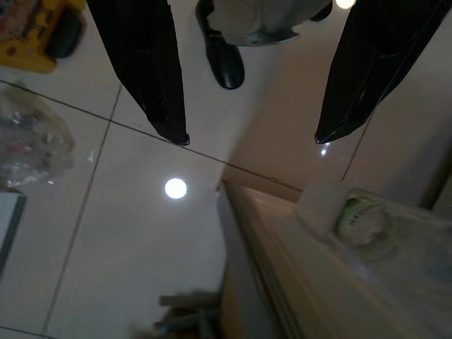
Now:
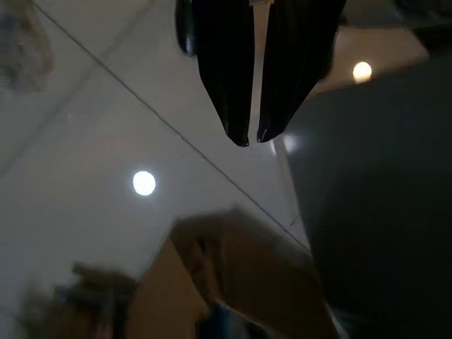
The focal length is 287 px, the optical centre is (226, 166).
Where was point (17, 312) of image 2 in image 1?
out of view
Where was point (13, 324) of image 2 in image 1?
out of view
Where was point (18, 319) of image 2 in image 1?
out of view
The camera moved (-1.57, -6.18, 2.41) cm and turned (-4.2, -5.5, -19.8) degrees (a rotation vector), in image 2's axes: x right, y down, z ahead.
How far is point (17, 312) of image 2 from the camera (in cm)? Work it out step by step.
Same point in image 1: out of view, so can't triangulate
Estimated depth: about 79.6 cm
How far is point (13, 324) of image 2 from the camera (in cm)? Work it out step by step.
Same point in image 1: out of view, so can't triangulate
Estimated depth: about 79.4 cm
